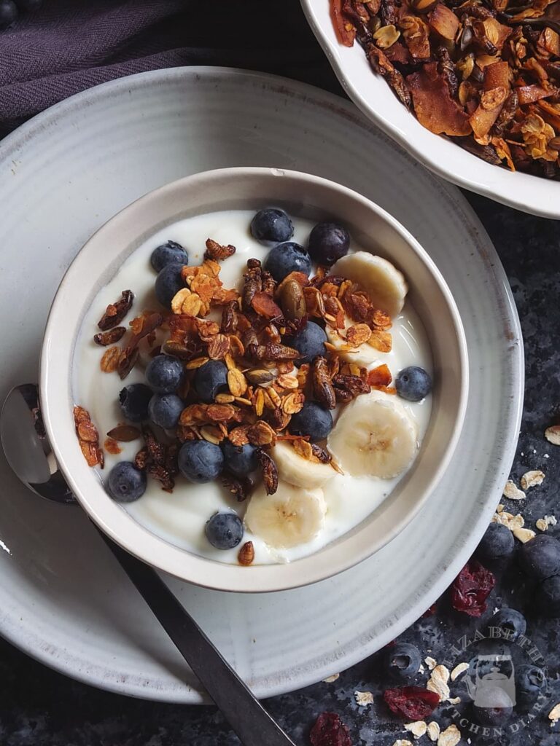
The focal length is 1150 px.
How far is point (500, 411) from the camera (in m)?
0.425
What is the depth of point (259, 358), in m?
0.363
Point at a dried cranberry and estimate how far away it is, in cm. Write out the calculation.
Pixel: (411, 702)
Edge pixels: (383, 698), (437, 704)
Size in the image = sqrt((437 - 383)^2 + (704 - 698)^2) = 54 px
Actual size: about 2.1 cm
Depth = focal length * actual size / size in the image = 1150 * 2.1 / 54 = 44.7 cm
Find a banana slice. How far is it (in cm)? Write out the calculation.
Pixel: (374, 437)
Edge pixels: (331, 452), (415, 423)
Size in the image = sqrt((415 - 331)^2 + (452 - 423)^2) = 89 px
Actual size: about 2.9 cm
Depth = focal length * actual size / size in the image = 1150 * 2.9 / 89 = 37.5 cm
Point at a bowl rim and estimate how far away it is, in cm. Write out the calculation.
Pixel: (170, 551)
Edge pixels: (194, 581), (296, 173)
Size in the image = sqrt((296 - 194)^2 + (581 - 173)^2) = 421 px
Actual size: about 13.5 cm
Depth = focal length * actual size / size in the image = 1150 * 13.5 / 421 = 36.9 cm
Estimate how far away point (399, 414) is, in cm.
37.6
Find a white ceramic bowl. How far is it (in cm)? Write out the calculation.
Pixel: (255, 197)
Edge pixels: (64, 278), (453, 452)
Size in the image = sqrt((453 - 64)^2 + (452 - 278)^2) = 426 px
Actual size: about 14.0 cm
Depth = focal length * actual size / size in the image = 1150 * 14.0 / 426 = 37.8 cm
